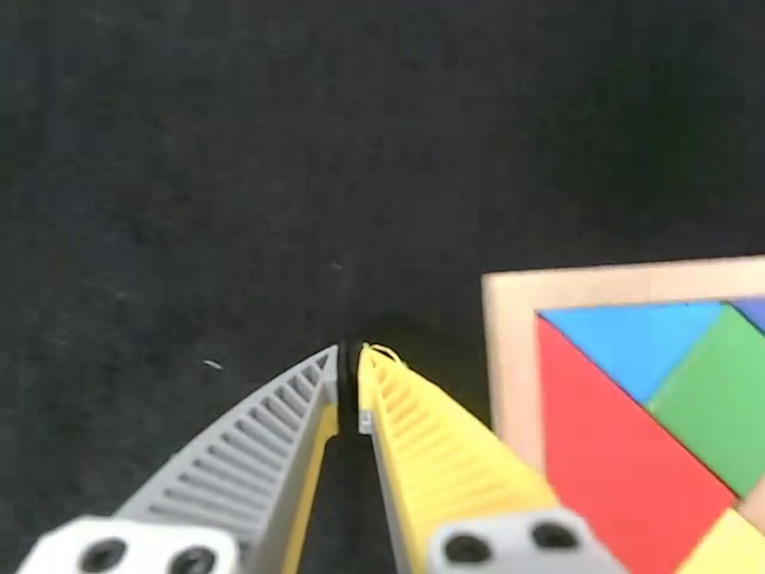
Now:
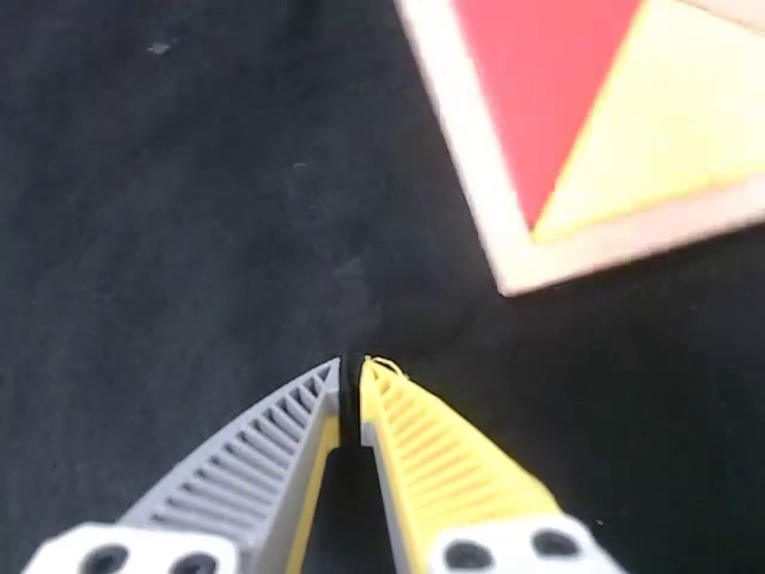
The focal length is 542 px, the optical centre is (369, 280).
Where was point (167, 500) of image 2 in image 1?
on the gripper
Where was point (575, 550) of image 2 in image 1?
on the gripper
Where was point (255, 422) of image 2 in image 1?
on the gripper
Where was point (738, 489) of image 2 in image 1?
out of view
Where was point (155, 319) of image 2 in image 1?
out of view
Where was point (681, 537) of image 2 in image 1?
out of view
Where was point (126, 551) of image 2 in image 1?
on the gripper
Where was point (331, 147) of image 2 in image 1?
[362, 534]
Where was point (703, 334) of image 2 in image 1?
out of view
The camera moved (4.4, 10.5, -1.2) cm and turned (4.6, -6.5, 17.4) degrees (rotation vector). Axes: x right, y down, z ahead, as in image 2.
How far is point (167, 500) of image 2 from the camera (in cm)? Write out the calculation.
Match in image 1: it moves with the camera, so can't triangulate
Estimated depth ≈ 8.4 cm
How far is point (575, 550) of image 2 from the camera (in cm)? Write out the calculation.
Match in image 1: it moves with the camera, so can't triangulate
Estimated depth ≈ 7.2 cm
